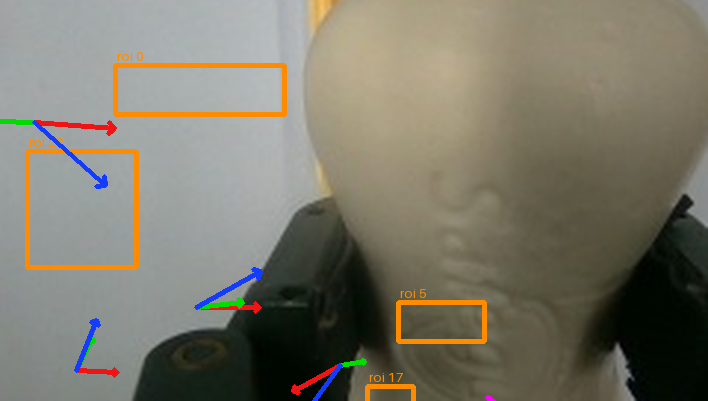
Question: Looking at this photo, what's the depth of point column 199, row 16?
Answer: 23.9 cm.

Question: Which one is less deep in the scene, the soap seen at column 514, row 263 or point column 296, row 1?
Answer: The soap seen at column 514, row 263.

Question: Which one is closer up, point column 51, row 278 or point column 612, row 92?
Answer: Point column 612, row 92.

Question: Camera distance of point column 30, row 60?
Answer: 24.2 cm.

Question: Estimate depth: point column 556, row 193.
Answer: 6.1 cm.

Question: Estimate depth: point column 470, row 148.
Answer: 6.0 cm.

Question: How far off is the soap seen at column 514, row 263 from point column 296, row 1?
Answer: 19.2 cm.

